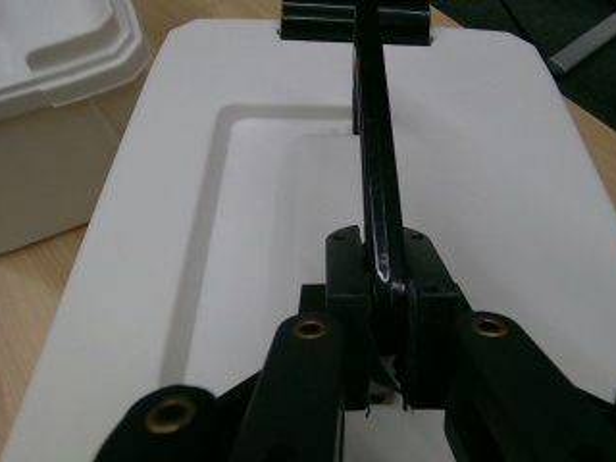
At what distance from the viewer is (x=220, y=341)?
0.453ft

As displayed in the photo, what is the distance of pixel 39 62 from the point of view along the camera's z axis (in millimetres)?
205

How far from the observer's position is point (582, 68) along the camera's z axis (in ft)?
3.856

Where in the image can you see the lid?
(511, 174)

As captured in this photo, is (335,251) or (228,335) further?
(228,335)

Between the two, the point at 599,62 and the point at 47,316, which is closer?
the point at 47,316

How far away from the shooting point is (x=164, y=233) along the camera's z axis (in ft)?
0.513

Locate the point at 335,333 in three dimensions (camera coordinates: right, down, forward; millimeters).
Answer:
(5, 17, 69)

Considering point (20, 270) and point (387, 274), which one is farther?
point (20, 270)

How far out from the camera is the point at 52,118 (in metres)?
0.232

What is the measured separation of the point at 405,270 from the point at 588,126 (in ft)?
1.162

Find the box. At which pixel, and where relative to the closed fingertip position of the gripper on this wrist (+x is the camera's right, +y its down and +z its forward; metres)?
(20, 106), offset (-0.158, -0.070, 0.104)

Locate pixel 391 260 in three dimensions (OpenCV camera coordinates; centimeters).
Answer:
(1.7, 0.6, 8.1)

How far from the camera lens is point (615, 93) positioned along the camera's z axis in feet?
3.705

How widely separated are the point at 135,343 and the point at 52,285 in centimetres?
21.9

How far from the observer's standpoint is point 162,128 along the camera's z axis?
188 mm

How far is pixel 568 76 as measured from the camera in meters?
1.166

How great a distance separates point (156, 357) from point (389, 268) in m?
0.075

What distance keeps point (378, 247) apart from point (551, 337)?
0.074 meters
